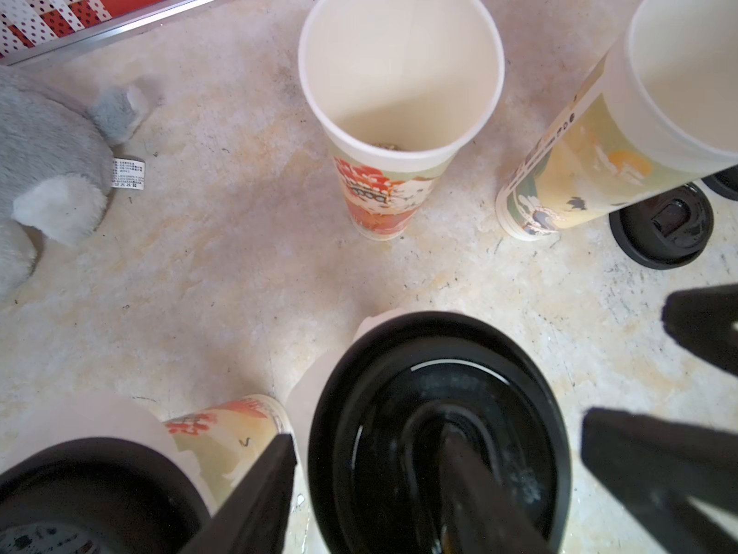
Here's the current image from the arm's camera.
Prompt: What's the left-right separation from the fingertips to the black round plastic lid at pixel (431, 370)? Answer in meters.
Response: Right 0.021 m

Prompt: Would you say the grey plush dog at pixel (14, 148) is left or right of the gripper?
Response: Left

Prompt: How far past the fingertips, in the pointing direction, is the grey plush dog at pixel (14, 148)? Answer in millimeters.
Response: Approximately 172 mm

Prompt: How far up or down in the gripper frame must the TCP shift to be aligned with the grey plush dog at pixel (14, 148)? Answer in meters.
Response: Up 0.063 m

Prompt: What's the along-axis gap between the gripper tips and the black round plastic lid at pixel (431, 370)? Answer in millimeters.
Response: Approximately 11 mm

